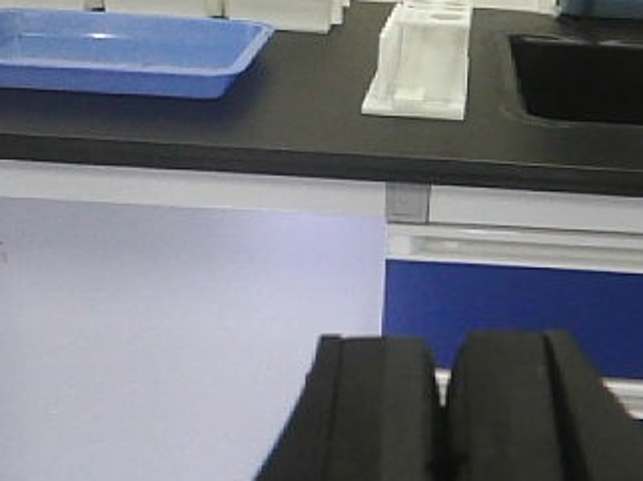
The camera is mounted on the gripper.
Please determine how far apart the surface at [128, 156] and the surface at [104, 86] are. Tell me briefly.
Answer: The real-world distance between the surface at [128, 156] and the surface at [104, 86] is approximately 14.0 cm.
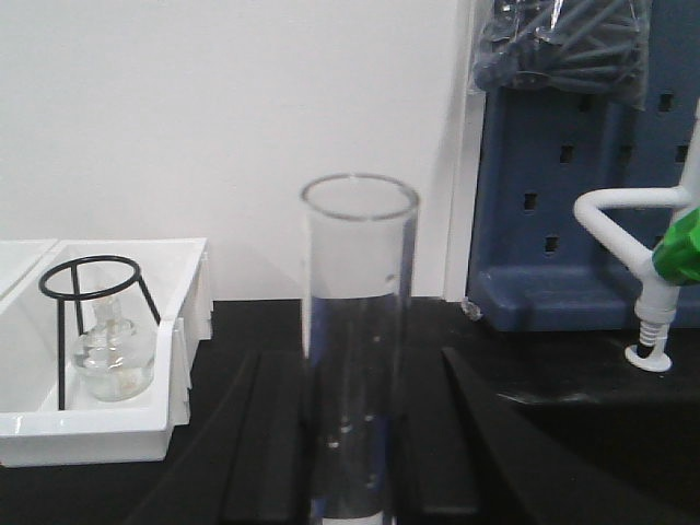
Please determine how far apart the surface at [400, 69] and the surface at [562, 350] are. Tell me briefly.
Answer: The real-world distance between the surface at [400, 69] and the surface at [562, 350] is approximately 35.7 cm.
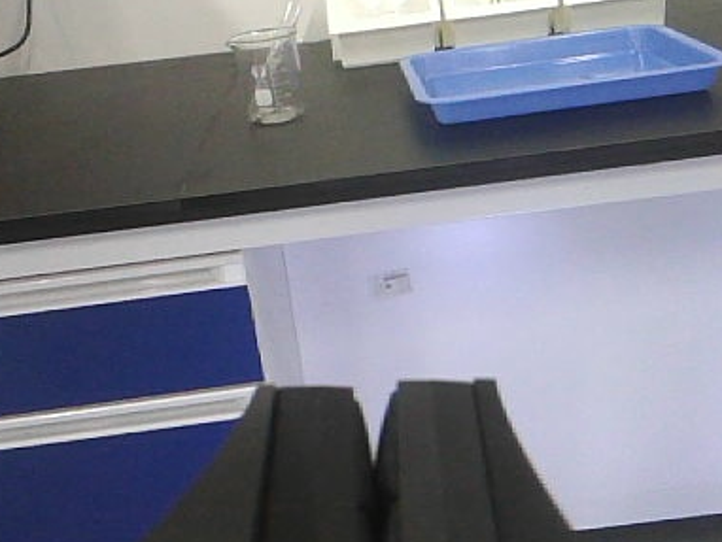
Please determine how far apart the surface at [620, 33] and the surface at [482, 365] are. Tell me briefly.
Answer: The real-world distance between the surface at [620, 33] and the surface at [482, 365] is approximately 50.2 cm.
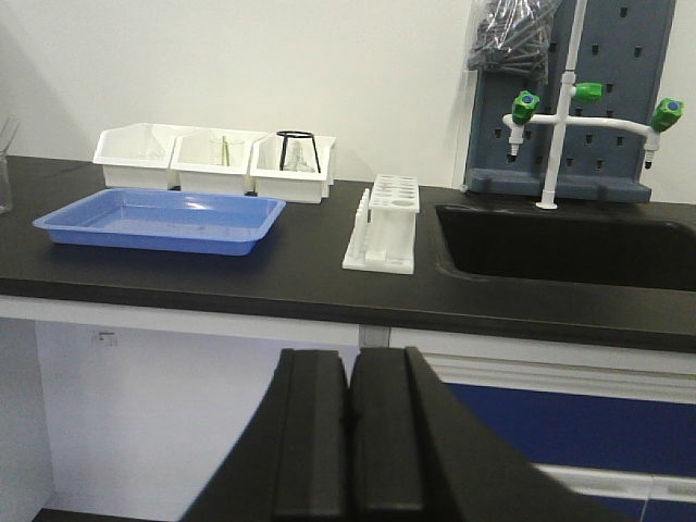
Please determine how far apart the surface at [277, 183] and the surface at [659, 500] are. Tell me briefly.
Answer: The real-world distance between the surface at [277, 183] and the surface at [659, 500] is approximately 80.2 cm.
